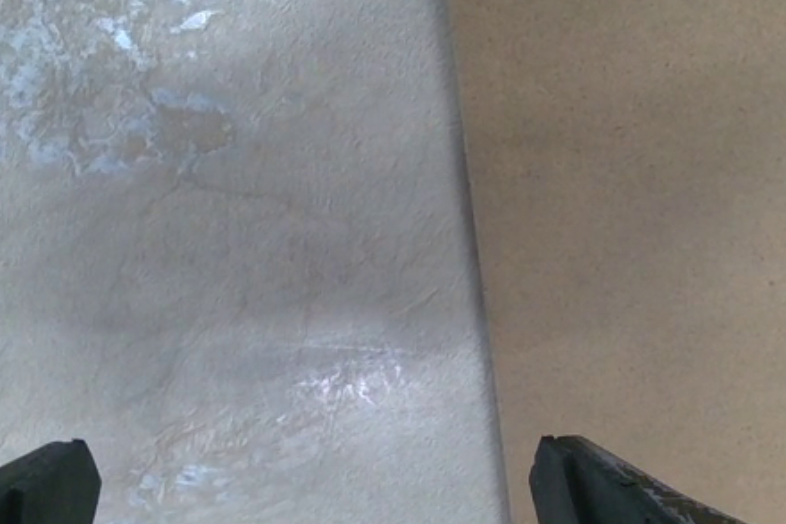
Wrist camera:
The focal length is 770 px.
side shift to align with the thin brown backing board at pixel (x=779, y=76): 9.5 centimeters right
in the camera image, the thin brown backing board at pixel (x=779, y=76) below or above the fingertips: above
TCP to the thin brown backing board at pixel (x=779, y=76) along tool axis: 6.3 centimeters
